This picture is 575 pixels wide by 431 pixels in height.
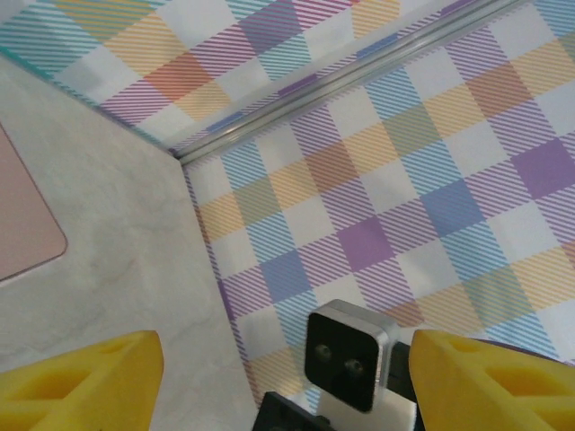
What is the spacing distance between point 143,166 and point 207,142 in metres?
0.214

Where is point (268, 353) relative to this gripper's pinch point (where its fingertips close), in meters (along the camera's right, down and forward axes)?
(-0.030, 0.244, 0.625)

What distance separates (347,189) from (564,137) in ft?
1.323

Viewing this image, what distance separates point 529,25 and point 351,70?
1.148 feet

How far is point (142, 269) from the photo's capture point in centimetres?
49.2

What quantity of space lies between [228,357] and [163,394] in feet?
0.654

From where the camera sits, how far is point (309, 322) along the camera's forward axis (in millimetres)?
178

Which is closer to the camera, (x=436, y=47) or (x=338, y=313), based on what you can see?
(x=338, y=313)

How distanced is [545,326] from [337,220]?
1.334ft

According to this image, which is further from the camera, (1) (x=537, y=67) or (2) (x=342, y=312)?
(1) (x=537, y=67)

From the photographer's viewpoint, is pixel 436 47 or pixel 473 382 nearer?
pixel 473 382

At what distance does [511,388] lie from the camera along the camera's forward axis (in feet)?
0.231

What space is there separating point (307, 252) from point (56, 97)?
19.71 inches

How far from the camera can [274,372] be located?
70.7 cm

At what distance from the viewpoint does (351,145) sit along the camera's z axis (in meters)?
0.742

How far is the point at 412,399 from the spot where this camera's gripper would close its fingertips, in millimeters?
100

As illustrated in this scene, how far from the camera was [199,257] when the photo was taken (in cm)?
67.6

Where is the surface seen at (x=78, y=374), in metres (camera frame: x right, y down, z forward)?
(-0.040, 0.031, 0.069)

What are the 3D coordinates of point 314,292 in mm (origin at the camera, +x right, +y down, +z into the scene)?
(66, 153, 714)

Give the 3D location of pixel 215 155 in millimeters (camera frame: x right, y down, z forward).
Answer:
(-156, -142, 820)

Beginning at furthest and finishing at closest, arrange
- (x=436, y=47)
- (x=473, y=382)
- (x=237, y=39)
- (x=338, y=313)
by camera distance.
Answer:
(x=436, y=47) → (x=237, y=39) → (x=338, y=313) → (x=473, y=382)

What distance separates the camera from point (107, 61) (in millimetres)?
507

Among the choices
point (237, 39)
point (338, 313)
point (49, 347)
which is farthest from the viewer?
point (237, 39)

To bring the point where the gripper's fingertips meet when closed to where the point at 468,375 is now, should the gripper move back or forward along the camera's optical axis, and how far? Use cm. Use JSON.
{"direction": "back", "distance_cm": 2.7}

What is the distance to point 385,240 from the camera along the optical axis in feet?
2.275

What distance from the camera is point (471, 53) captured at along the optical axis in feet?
2.313

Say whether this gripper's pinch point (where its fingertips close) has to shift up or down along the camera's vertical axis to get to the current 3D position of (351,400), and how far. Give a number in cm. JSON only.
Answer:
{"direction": "down", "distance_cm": 5.2}
